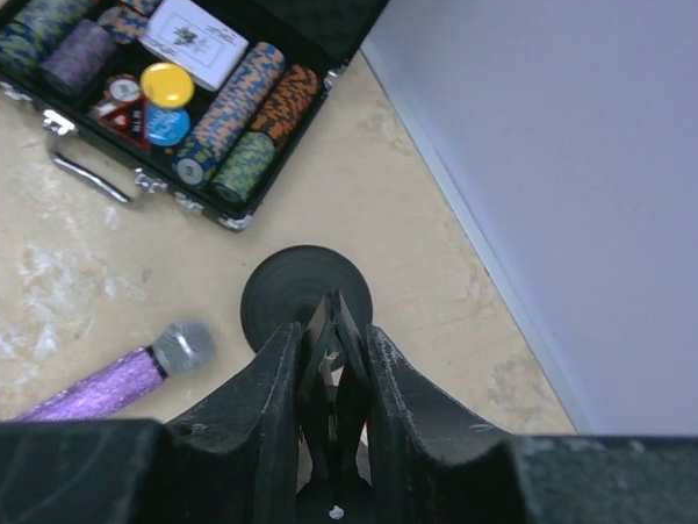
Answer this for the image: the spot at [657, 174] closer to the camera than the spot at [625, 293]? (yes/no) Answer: Yes
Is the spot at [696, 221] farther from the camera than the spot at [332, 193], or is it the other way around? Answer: The spot at [332, 193]
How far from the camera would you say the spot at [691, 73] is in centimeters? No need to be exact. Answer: ~39 centimeters
